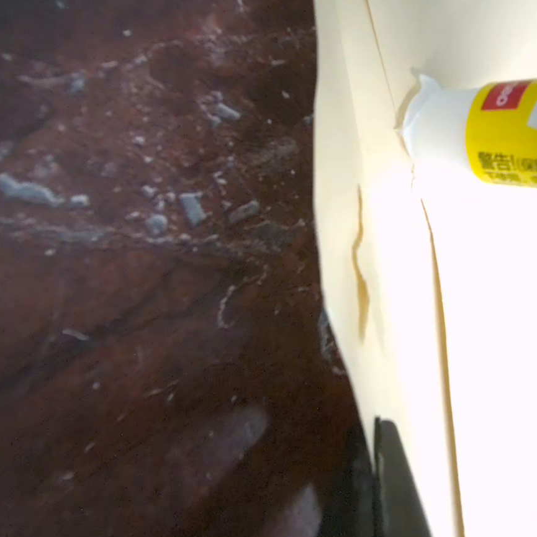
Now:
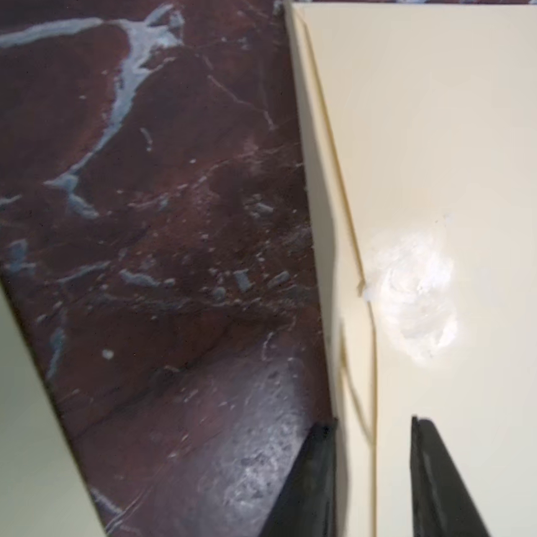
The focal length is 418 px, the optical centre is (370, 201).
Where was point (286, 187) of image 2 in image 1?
[259, 88]
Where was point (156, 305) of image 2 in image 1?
[55, 234]
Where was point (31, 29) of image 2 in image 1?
out of view
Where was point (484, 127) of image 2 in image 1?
[491, 55]
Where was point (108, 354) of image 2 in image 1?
out of view
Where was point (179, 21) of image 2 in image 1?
out of view
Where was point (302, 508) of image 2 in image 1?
on the gripper
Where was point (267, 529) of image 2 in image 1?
on the gripper
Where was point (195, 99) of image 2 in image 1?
out of view
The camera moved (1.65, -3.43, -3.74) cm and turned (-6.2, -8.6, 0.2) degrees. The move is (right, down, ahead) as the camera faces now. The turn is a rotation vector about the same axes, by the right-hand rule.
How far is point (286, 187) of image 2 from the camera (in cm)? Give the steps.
Match in image 1: (259, 88)
Lens distortion: small, but non-square pixels can throw off triangulation
Depth ≈ 14.5 cm
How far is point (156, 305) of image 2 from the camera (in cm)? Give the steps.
Match in image 1: (55, 234)
Lens distortion: small, but non-square pixels can throw off triangulation
Depth ≈ 13.3 cm
